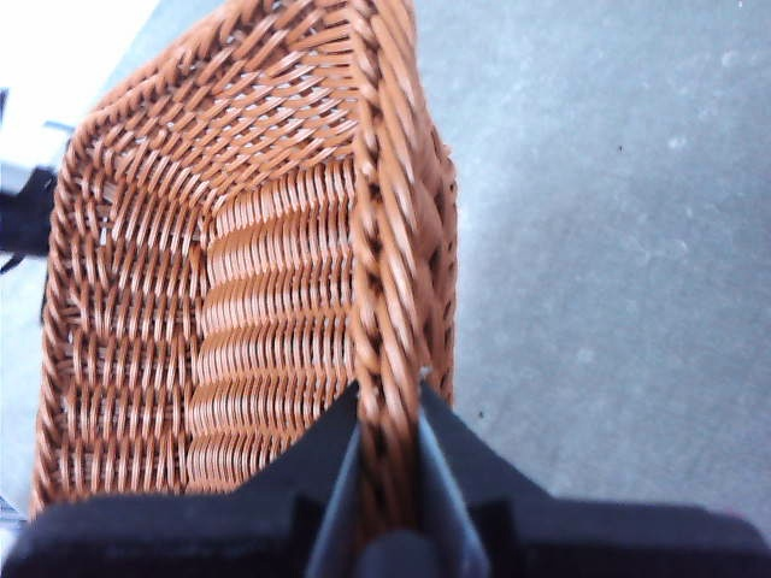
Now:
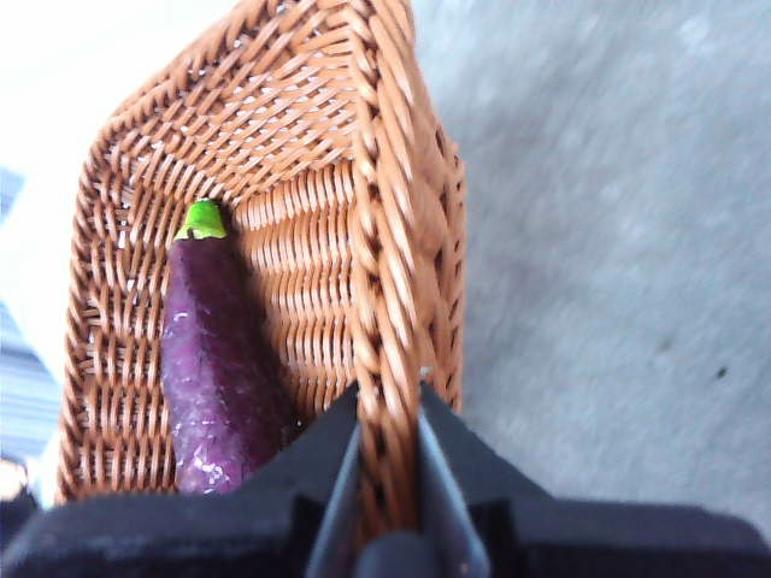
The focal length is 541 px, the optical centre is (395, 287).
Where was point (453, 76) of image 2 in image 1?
hidden
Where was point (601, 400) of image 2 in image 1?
hidden
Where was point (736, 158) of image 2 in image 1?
[484, 289]
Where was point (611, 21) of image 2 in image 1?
hidden
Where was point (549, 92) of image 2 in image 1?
hidden
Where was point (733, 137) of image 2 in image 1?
[482, 277]
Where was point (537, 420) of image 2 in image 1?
hidden
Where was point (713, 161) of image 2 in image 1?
[473, 291]
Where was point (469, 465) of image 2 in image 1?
on the gripper
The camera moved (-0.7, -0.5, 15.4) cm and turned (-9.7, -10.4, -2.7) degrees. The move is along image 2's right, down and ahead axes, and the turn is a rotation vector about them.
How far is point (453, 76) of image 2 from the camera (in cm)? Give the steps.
In image 1: hidden, so can't triangulate
Depth by eye ≈ 35.4 cm
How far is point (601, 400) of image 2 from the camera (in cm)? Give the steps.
In image 1: hidden, so can't triangulate
Depth by eye ≈ 24.9 cm
